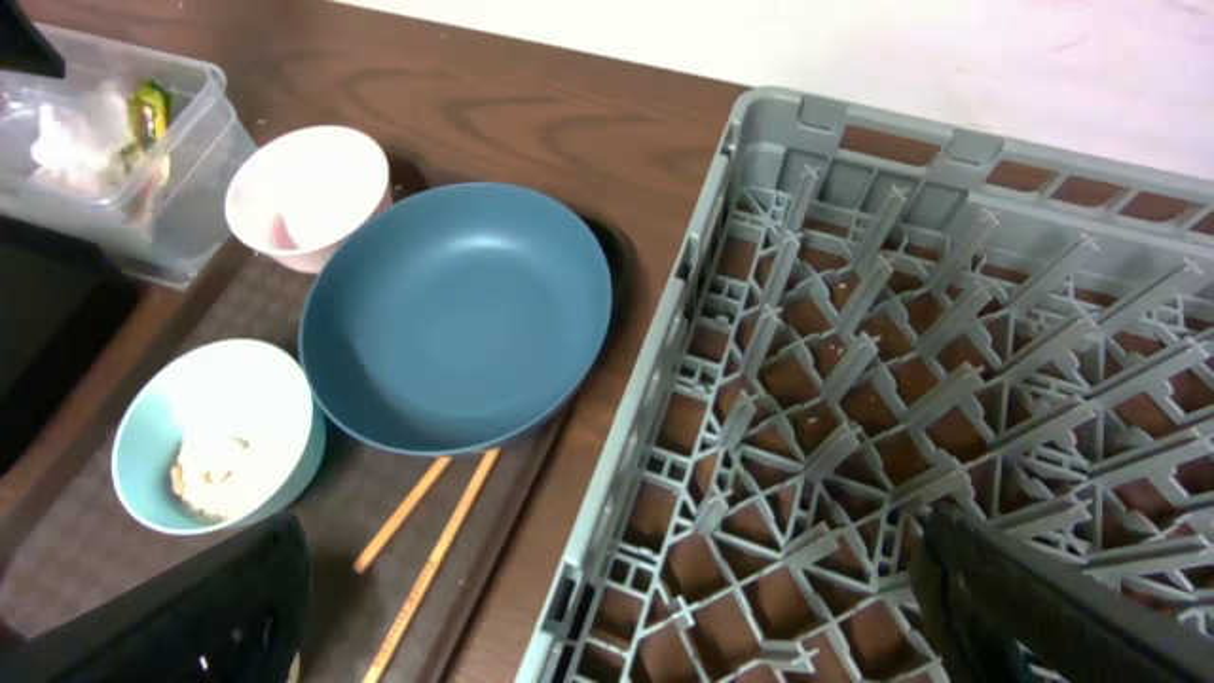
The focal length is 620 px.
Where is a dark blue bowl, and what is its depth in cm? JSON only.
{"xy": [452, 329], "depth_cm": 43.7}
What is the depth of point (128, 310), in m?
0.454
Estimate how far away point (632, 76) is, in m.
0.557
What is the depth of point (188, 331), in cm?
45.1
